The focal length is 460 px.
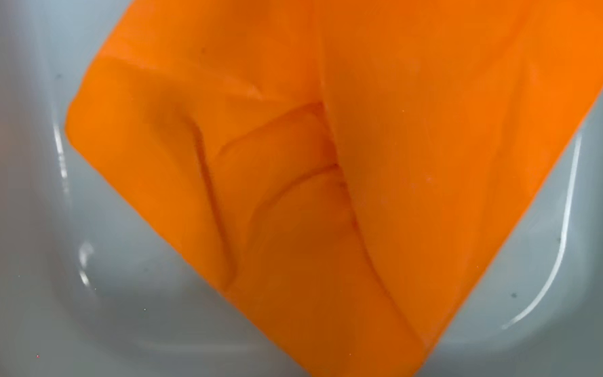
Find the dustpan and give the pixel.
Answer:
(20, 151)

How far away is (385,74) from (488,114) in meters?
0.017

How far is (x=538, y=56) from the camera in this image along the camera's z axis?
0.220 ft

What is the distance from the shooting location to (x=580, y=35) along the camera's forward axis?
66mm

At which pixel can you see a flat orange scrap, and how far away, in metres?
(386,80), 0.068 metres

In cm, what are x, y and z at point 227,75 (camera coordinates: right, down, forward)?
(-1.3, -1.8, 8.0)

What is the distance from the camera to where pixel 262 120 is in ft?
0.260

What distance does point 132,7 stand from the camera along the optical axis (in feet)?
0.273

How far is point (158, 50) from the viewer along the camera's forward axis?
0.082m

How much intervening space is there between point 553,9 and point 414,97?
2.3 centimetres

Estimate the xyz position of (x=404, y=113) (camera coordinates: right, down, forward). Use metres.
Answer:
(0.016, -0.011, 0.069)

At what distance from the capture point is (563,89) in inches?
2.65

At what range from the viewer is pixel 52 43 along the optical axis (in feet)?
0.311

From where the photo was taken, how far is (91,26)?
94 mm
